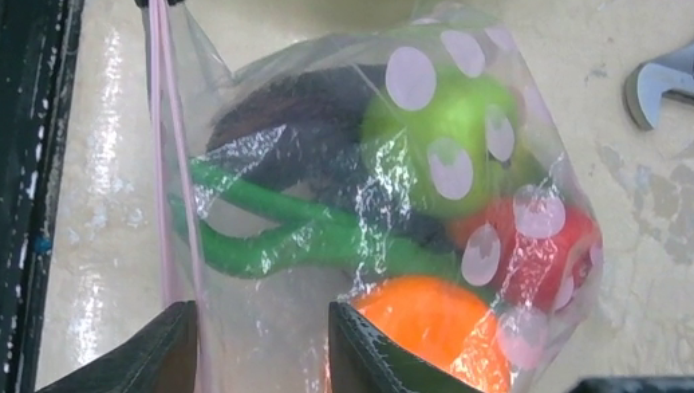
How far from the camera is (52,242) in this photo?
0.36 meters

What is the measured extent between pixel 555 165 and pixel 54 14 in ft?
1.12

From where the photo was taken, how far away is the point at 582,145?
41.7 cm

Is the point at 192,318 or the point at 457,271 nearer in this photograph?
the point at 192,318

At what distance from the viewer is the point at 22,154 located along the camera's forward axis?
1.194 ft

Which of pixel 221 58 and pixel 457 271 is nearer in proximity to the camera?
pixel 457 271

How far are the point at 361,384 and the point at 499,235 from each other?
0.17 meters

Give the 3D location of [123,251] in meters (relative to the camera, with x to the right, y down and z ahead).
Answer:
(-0.145, 0.036, 0.364)

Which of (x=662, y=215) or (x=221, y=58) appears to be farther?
(x=662, y=215)

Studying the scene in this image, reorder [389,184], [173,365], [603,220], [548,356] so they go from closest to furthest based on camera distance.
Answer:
[173,365] → [389,184] → [548,356] → [603,220]

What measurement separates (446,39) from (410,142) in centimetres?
5.3

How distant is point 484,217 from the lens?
25.3 cm

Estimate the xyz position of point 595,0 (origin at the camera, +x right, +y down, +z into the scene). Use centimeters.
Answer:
(18.0, -14.3, 44.2)

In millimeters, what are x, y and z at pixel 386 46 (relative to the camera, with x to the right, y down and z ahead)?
(15, -61, 236)

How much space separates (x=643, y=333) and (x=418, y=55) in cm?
26.2

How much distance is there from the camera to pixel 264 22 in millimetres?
408

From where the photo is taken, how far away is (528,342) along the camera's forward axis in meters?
0.25

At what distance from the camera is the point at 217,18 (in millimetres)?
405

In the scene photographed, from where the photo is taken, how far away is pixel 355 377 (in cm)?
10.2

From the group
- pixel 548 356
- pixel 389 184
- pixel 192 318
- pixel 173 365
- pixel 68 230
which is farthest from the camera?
pixel 68 230

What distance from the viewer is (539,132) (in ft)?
0.95

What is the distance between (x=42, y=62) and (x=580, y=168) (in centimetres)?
37.8

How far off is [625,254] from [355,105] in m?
0.26
